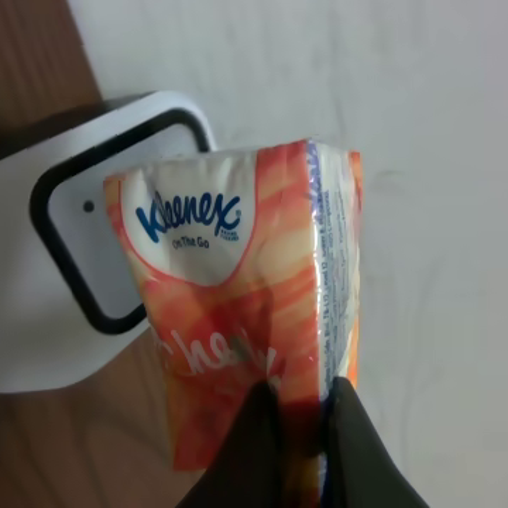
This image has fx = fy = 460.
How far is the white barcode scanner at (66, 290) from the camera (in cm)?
17.1
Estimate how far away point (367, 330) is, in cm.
30.8
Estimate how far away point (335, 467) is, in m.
0.07
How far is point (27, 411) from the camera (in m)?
0.22
